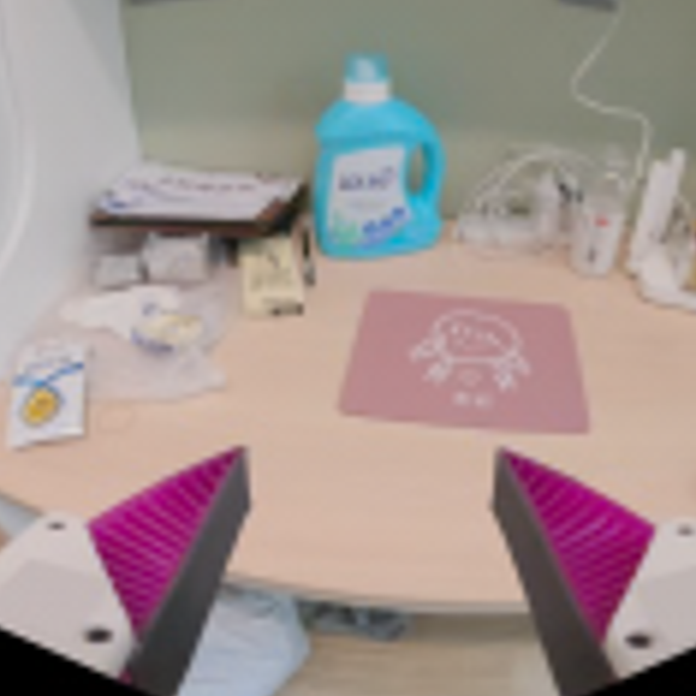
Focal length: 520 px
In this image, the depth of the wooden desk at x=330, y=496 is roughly 0.456 meters.
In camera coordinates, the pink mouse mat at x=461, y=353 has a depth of 0.584 meters.
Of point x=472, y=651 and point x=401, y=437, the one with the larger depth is point x=472, y=651.
